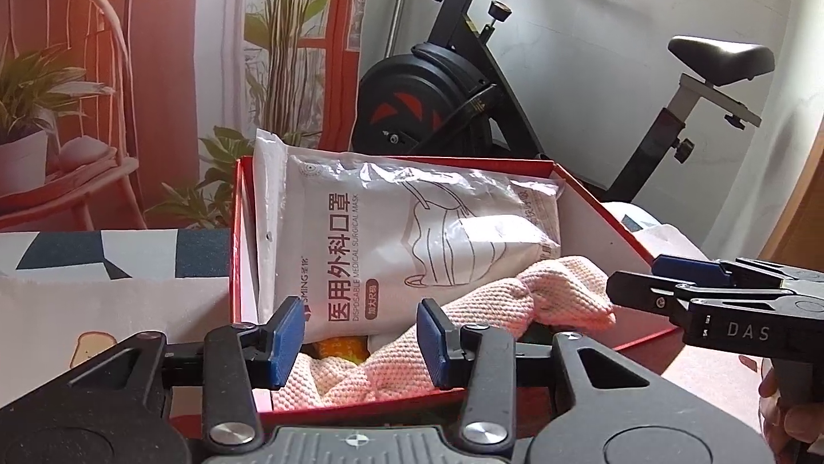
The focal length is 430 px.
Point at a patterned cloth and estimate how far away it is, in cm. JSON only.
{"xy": [52, 312], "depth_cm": 31.7}
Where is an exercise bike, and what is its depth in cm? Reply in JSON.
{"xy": [458, 94], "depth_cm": 103.0}
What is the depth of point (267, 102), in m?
0.780
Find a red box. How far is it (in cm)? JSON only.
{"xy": [601, 215], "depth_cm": 33.6}
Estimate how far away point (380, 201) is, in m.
0.333
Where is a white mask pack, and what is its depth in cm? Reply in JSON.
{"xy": [424, 243], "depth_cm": 32.6}
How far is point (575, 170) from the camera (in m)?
1.137
